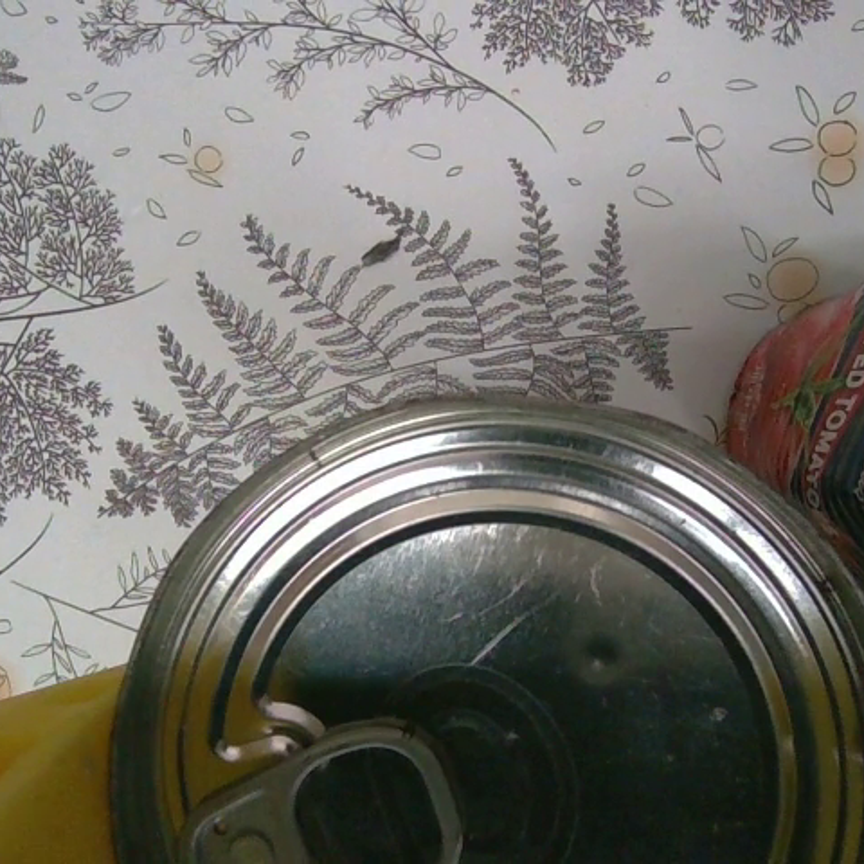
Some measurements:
distance gripper fingertips→the tall tin located at x=521, y=650?
Answer:
~0.9in.
